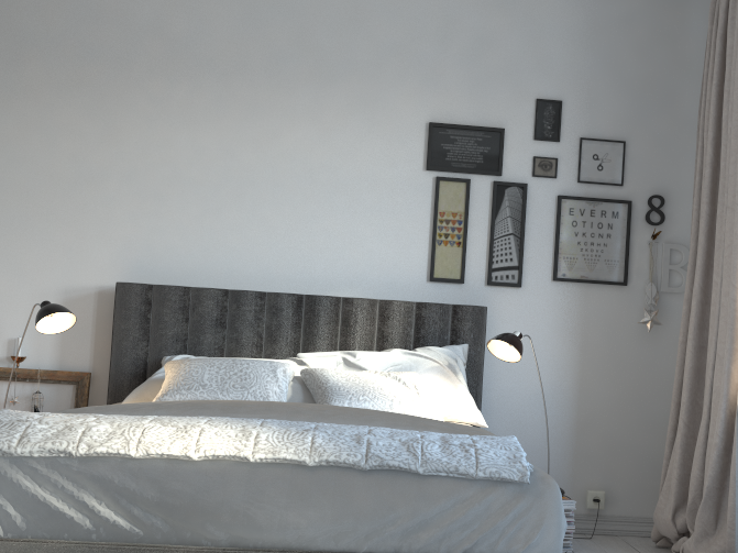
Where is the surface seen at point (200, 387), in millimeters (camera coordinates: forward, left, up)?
(3735, 633, -421)

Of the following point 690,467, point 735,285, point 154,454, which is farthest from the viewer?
point 690,467

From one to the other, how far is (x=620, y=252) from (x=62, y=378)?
2.68m

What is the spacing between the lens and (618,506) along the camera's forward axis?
4.59 meters

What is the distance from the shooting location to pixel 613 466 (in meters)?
4.60

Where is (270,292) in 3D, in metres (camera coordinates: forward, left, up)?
(4.47, 0.45, -0.08)

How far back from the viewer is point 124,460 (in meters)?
2.44

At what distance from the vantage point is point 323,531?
2.38 m

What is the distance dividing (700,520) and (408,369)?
4.46 feet

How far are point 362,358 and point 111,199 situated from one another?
1401mm

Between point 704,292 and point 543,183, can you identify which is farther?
point 543,183

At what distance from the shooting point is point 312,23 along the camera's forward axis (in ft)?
15.5

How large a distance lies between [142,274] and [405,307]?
1.23 metres

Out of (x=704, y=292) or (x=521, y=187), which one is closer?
(x=704, y=292)

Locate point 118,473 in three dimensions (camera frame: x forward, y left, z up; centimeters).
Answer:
(241, 61, -48)

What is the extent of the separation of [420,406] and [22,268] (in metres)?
2.03

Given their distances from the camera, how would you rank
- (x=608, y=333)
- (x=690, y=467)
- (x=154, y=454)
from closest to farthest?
(x=154, y=454)
(x=690, y=467)
(x=608, y=333)

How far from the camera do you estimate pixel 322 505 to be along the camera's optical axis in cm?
238

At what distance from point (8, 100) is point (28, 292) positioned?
2.93 feet

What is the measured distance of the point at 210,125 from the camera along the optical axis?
468 centimetres

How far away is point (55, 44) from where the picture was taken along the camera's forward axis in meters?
4.69

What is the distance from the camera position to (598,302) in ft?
15.3

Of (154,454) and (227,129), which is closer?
(154,454)
